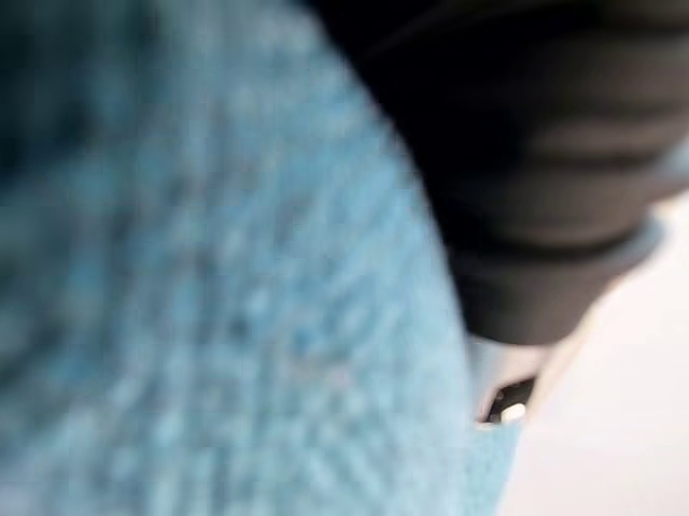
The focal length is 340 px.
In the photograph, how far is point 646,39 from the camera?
3.10 inches

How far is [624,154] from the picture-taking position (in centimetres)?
7.1

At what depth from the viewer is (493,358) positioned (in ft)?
0.372

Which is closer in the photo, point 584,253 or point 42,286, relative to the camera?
point 42,286

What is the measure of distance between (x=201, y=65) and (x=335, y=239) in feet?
0.102

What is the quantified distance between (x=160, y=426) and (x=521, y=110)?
0.091 m

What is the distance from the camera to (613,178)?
74mm

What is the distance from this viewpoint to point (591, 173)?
73 millimetres

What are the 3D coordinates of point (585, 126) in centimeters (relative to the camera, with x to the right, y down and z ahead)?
(4.7, -3.0, 6.8)

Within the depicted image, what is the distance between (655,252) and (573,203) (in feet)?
0.166

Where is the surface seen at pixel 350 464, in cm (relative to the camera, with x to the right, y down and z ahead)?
(0.0, 3.6, 6.6)

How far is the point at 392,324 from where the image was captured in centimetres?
6.8

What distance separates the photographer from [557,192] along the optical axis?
0.076m

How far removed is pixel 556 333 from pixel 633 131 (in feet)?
0.184

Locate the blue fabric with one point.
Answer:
(215,302)

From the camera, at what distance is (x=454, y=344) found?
9.4 cm

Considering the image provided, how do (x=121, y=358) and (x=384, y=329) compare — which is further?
(x=384, y=329)

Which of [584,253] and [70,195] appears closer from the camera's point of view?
[70,195]
